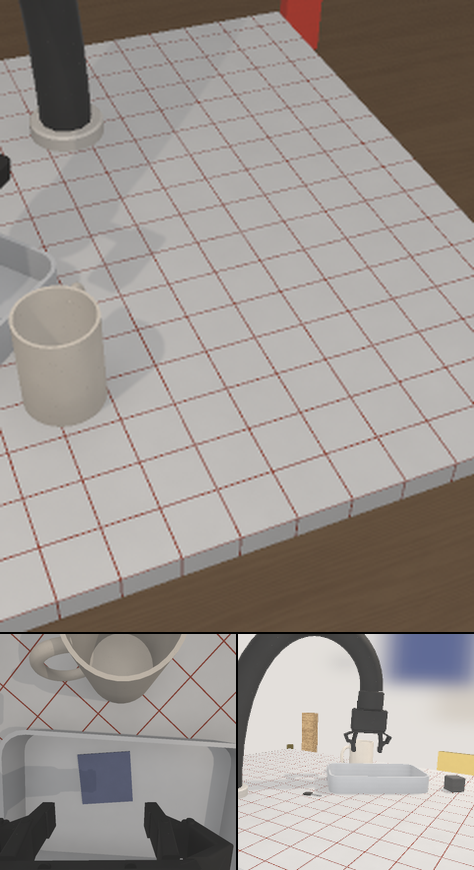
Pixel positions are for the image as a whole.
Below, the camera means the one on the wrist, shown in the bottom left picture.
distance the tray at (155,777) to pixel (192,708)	95 millimetres
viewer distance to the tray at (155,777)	213 millimetres
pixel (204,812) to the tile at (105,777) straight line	137 millimetres
